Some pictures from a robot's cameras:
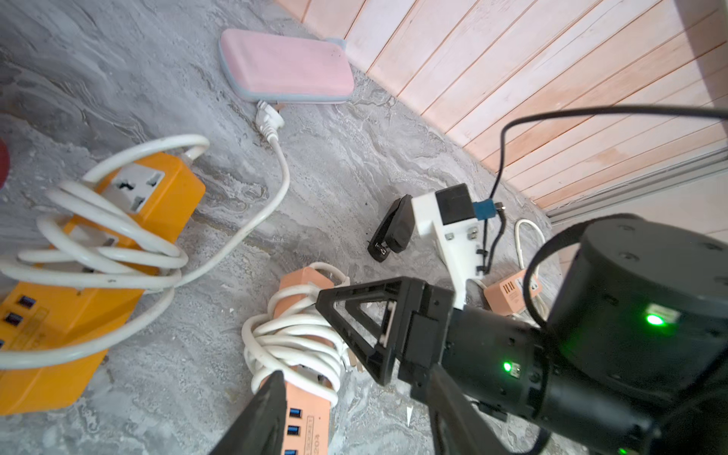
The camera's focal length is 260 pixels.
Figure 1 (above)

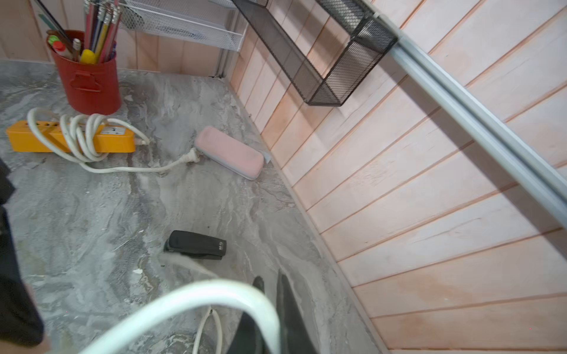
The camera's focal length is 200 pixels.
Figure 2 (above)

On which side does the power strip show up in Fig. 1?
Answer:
left
